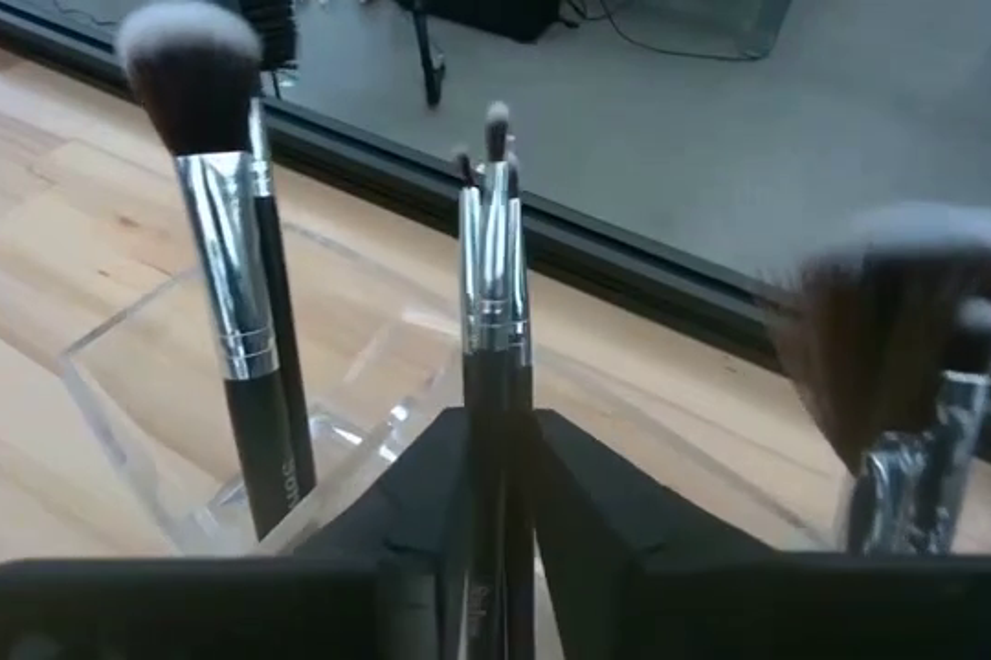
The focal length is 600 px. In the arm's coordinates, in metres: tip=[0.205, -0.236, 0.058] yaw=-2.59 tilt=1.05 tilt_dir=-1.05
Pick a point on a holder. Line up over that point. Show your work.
Holder: pixel (138, 431)
Going straight down, the gripper lands at: (469, 572)
Error right in the picture ≈ -0.105 m
Error up in the picture ≈ 0.041 m
Picture right, in the arm's axes = (cos(yaw), sin(yaw)) = (cos(-2.59), sin(-2.59)) = (-0.852, -0.524)
Picture up, in the arm's axes = (-sin(yaw), cos(yaw)) = (0.524, -0.852)
Move = error right × picture right + error up × picture up = -0.105 × (-0.852, -0.524) + 0.041 × (0.524, -0.852) = (0.111, 0.020) m
Goal = tip + move = (0.205, -0.236) + (0.111, 0.020) = (0.316, -0.216) m
Distance to move = √(0.111² + 0.020²) = 0.113 m
Lined up to begin with (within 0.02 m)? 0.113 ≥ 0.02, so no
